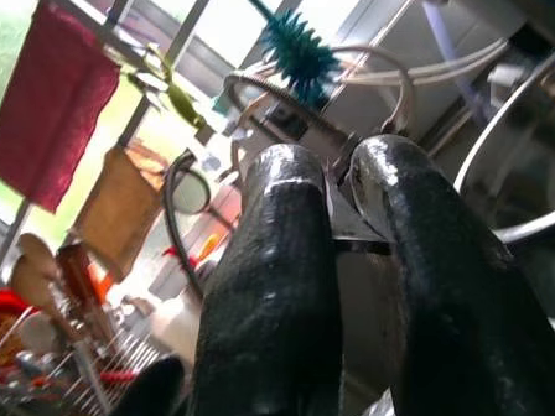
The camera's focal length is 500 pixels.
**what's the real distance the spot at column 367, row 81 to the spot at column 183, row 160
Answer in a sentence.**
Taking depth into account, the spot at column 367, row 81 and the spot at column 183, row 160 are 26.8 centimetres apart.

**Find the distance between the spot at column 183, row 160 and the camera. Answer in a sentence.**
The spot at column 183, row 160 appears at a camera distance of 66.2 centimetres.

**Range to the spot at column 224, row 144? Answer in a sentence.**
The distance between the lens and the spot at column 224, row 144 is 69.7 centimetres.

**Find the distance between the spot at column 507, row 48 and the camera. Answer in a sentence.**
Along the camera's viewing axis, the spot at column 507, row 48 is 46.4 centimetres out.

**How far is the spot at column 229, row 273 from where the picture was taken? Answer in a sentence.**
The spot at column 229, row 273 has a depth from the camera of 6.3 centimetres.

